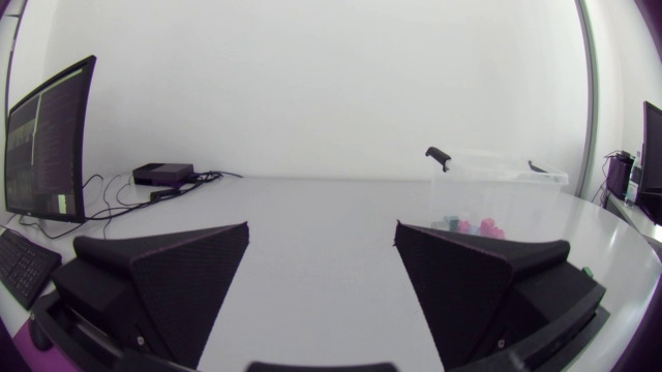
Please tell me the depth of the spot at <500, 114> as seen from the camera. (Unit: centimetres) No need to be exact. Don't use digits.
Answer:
seventy-one centimetres
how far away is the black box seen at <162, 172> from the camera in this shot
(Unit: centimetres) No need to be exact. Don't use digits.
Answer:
sixty-seven centimetres
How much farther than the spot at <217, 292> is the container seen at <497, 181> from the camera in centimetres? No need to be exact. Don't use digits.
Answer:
twenty-one centimetres
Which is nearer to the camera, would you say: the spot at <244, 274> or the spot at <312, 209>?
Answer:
the spot at <244, 274>
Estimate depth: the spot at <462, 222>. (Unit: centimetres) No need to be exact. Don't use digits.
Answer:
thirty-three centimetres
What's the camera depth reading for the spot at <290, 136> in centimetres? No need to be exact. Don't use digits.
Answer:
seventy-seven centimetres
